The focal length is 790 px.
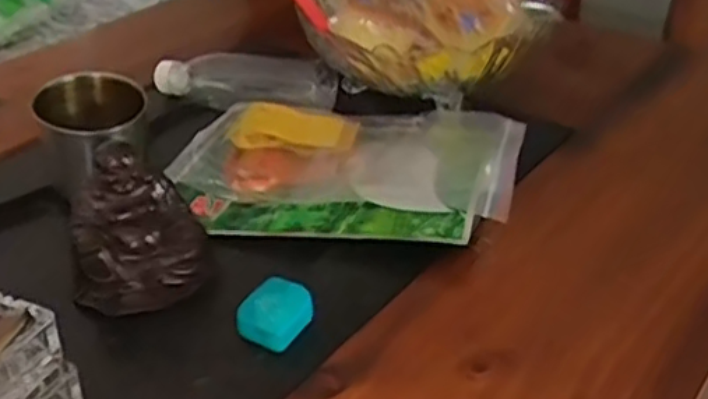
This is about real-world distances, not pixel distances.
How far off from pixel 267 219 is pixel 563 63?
41.1cm

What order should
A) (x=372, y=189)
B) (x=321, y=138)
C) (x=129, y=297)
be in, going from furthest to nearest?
(x=321, y=138) > (x=372, y=189) > (x=129, y=297)

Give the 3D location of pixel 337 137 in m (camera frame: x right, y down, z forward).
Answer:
(-0.014, -0.053, 0.673)

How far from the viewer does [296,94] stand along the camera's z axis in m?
0.72

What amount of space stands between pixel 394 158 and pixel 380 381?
24.0cm

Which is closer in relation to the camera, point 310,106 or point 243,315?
point 243,315

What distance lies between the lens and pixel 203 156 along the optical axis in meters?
0.64

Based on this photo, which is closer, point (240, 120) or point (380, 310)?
point (380, 310)

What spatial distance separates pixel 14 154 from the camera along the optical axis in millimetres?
618

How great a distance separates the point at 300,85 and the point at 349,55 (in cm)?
7.7

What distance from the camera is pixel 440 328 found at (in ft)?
1.61

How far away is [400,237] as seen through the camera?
0.56 metres

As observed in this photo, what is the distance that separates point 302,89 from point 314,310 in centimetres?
26.8

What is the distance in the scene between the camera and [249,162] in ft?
2.15

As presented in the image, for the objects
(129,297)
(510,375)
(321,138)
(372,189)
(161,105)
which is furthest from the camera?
(161,105)

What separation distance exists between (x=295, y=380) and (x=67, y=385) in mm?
129

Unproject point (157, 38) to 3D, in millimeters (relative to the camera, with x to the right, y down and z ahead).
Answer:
(-281, -230, 1121)

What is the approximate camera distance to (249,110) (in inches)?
27.27

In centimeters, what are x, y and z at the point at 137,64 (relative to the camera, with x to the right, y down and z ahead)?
(-29.9, -18.6, 108.8)

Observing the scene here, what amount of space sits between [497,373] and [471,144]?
244mm

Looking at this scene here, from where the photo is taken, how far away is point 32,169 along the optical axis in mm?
625

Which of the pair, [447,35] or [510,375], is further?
[447,35]

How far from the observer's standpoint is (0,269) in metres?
0.62
